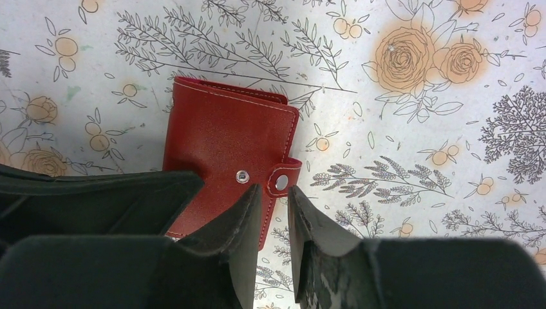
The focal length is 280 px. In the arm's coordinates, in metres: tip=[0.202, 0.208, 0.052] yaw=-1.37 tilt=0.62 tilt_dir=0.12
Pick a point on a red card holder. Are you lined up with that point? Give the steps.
Red card holder: pixel (232, 122)
Where the gripper would land, going straight down: (272, 174)
Offset right in the picture ≈ -0.024 m
Offset up in the picture ≈ 0.033 m
Picture right, in the arm's axes = (cos(yaw), sin(yaw)) = (cos(-1.37), sin(-1.37)) = (0.199, -0.980)
Picture up, in the arm's axes = (-sin(yaw), cos(yaw)) = (0.980, 0.199)
Move = offset right × picture right + offset up × picture up = -0.024 × (0.199, -0.980) + 0.033 × (0.980, 0.199) = (0.028, 0.030) m
New position = tip + move = (0.202, 0.208) + (0.028, 0.030) = (0.230, 0.238) m
Distance to move = √(0.028² + 0.030²) = 0.041 m
Lined up (within 0.02 m)? 0.041 ≥ 0.02, so no
